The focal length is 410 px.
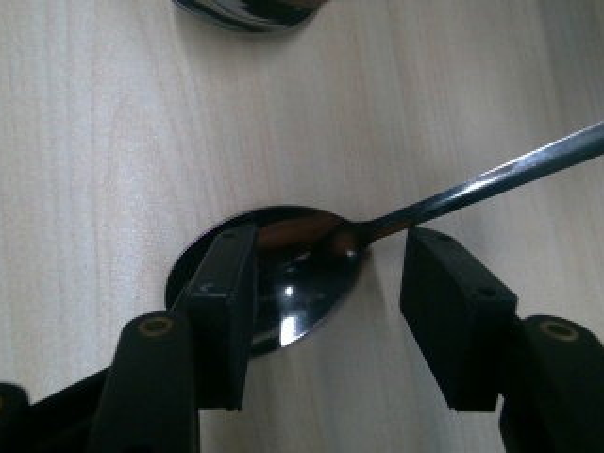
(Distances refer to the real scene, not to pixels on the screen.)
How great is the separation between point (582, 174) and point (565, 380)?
10.4 cm

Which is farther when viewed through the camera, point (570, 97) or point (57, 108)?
point (570, 97)

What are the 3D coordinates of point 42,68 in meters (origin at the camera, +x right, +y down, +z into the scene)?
(-0.069, -0.042, 0.106)

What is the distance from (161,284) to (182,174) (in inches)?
1.17

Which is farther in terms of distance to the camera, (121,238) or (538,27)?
(538,27)

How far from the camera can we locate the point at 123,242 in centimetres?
10.7

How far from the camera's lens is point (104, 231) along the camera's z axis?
0.11 metres

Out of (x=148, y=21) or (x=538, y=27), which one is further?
(x=538, y=27)

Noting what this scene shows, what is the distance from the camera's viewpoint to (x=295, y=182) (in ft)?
0.38

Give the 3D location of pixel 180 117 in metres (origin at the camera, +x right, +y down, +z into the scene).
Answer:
(-0.033, -0.030, 0.111)

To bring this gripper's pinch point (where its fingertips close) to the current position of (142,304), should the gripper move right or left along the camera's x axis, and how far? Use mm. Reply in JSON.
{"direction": "left", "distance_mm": 47}

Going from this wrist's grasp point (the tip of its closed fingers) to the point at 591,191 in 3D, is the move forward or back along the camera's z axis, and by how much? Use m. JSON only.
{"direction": "forward", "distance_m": 0.018}

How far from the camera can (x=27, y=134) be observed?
0.342 feet

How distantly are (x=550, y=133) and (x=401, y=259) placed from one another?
0.214 ft

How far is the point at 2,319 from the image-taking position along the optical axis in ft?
0.33

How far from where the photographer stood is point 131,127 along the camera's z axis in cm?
10.9

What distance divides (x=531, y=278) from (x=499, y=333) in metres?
0.07

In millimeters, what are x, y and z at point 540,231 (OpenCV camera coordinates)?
(73, 1, 127)

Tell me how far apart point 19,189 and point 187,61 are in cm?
5.6

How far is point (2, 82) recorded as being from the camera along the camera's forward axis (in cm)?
10.4

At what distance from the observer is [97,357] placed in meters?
0.10

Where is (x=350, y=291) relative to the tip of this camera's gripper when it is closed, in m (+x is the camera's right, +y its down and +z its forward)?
(0.008, 0.011, 0.000)

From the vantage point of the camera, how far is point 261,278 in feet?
0.31

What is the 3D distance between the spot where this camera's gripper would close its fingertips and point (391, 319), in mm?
29
